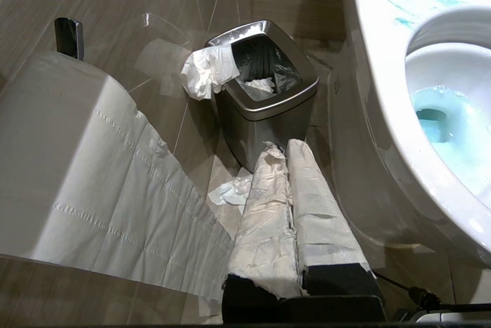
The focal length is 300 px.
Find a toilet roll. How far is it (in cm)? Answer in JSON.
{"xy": [85, 202], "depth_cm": 15.2}
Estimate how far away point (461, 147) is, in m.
0.55
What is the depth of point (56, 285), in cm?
27.0
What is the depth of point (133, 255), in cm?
20.2
